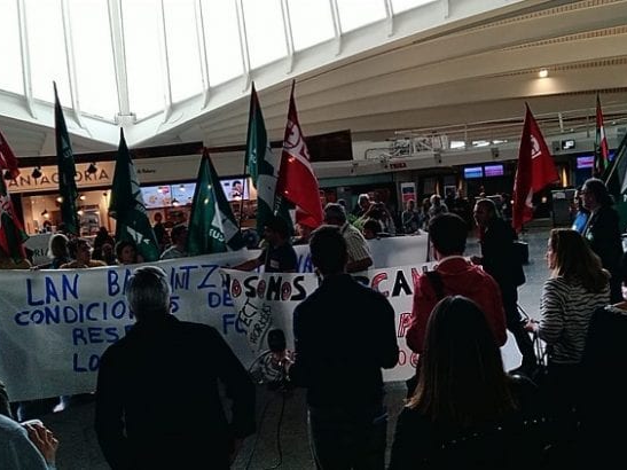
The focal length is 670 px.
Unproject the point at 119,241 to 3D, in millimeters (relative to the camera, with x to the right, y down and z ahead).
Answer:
(-2256, 74, 8130)

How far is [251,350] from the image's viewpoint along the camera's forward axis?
20.2ft

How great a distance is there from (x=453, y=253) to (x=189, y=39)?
23.6 metres

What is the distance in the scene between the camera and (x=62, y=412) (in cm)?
660

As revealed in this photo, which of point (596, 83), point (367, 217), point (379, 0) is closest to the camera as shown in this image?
point (367, 217)

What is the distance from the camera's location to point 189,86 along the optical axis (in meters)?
26.8

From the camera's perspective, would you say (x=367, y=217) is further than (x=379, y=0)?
No

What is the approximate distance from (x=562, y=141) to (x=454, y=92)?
5.44 meters

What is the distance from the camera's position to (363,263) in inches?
243

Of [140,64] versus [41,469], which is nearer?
[41,469]

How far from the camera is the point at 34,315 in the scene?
248 inches

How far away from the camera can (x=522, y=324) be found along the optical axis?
5864 mm

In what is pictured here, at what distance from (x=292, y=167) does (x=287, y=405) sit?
7.77ft

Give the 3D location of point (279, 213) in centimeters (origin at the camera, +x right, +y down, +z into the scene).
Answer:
(-36, -22, 716)

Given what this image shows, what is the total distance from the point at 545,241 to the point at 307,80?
945 cm

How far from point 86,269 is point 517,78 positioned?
66.4ft

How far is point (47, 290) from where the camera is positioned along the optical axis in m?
6.34

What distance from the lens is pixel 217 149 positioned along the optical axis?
2753 centimetres

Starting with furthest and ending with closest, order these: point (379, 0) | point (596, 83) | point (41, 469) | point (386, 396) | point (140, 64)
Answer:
point (140, 64)
point (596, 83)
point (379, 0)
point (386, 396)
point (41, 469)

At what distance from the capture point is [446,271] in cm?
379

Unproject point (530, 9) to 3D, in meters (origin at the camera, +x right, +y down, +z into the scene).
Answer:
(5.27, -5.49, 15.86)

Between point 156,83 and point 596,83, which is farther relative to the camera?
point 156,83

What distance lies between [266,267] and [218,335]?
3.22 metres
